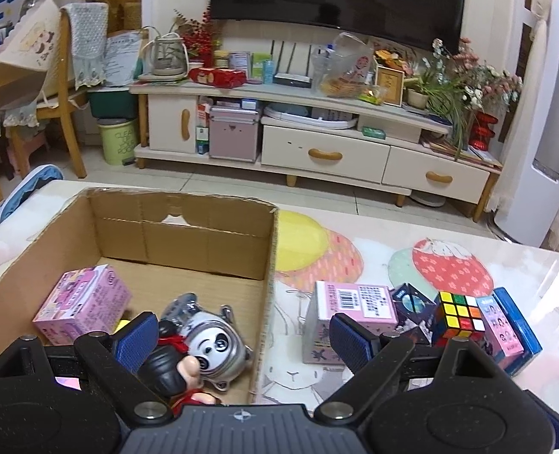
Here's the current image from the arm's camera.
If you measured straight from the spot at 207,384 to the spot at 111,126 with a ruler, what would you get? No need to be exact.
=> 147 centimeters
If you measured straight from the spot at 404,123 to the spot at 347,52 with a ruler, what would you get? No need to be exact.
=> 37 centimeters
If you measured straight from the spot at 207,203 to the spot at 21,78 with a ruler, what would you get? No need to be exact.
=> 144 centimeters
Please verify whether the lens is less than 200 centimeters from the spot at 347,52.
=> yes
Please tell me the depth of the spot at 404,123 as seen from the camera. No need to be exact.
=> 128 centimeters
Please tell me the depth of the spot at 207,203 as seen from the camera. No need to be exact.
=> 32 centimeters
